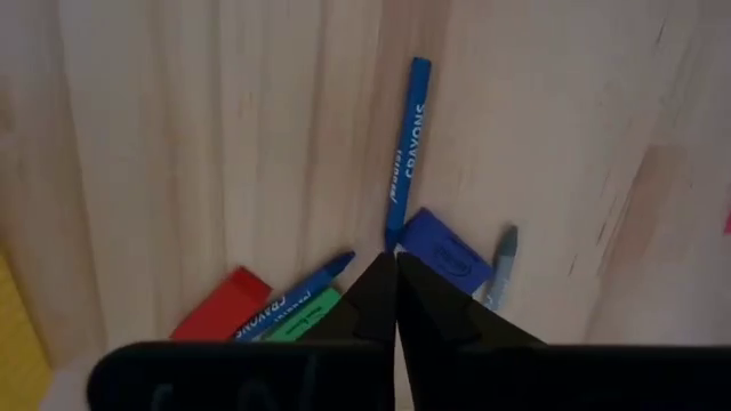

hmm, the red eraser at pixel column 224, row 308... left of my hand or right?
left
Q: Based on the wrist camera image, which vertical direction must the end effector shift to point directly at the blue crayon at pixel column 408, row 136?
up
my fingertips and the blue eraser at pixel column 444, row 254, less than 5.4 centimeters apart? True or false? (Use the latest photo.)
false
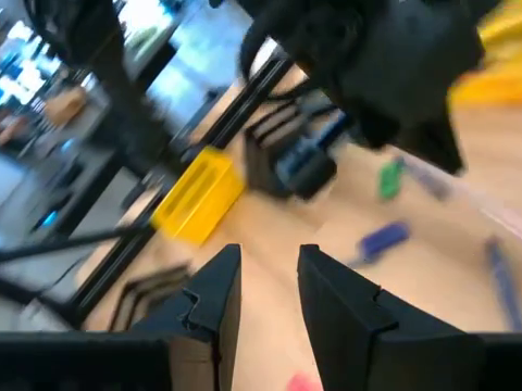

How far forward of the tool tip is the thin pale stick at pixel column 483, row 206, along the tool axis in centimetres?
21 centimeters
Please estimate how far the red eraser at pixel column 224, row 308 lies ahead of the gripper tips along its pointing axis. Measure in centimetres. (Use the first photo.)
5 centimeters
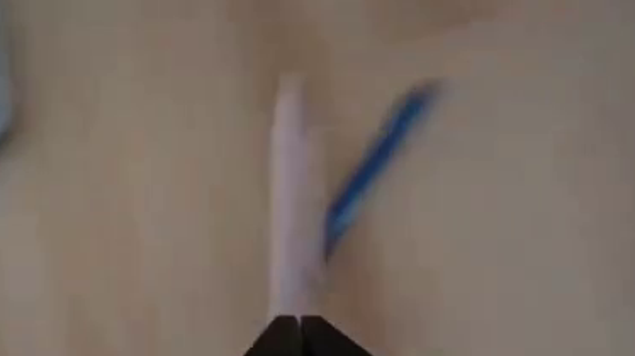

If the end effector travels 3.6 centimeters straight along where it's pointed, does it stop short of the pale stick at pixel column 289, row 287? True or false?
true
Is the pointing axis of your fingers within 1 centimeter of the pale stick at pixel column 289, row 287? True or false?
false
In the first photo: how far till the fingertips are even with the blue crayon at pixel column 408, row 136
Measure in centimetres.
6 centimeters
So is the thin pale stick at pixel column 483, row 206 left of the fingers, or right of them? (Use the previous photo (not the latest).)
right
